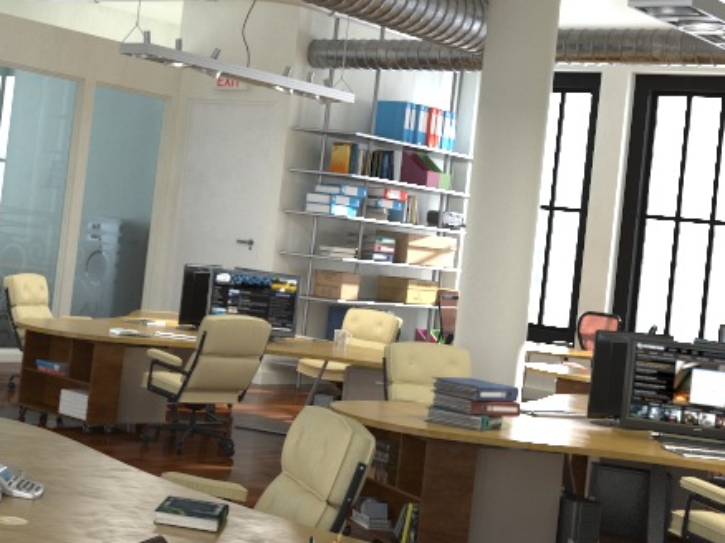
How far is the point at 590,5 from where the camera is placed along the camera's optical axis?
16421 millimetres

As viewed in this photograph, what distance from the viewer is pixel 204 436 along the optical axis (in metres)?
11.5

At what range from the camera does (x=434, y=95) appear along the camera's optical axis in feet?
60.4

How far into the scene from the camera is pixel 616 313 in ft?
59.2

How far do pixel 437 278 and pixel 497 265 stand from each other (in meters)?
7.65

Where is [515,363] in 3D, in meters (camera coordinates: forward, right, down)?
(11.35, 1.09, 0.66)

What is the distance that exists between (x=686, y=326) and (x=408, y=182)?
802 centimetres

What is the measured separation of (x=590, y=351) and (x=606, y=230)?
1.97 m

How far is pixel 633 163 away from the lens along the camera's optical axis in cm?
1800

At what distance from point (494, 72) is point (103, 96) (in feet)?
18.9

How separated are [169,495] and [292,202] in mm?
11284

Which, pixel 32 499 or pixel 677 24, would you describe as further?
pixel 677 24

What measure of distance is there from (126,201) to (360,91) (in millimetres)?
2977

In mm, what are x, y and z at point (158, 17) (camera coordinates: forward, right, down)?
(20265, -2824, -3548)

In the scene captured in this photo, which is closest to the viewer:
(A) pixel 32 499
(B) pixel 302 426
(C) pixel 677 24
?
(A) pixel 32 499

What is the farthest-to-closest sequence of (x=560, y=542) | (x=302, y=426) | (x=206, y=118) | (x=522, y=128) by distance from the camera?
(x=206, y=118)
(x=522, y=128)
(x=560, y=542)
(x=302, y=426)

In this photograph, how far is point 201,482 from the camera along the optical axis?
5.60 metres

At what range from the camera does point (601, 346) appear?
8.88 meters

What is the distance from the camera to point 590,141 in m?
18.3

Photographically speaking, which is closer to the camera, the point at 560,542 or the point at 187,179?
the point at 560,542

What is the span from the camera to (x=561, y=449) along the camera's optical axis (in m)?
7.79

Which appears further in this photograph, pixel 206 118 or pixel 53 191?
pixel 206 118

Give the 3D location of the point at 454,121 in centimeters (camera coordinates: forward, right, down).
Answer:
(1782, 105, -178)
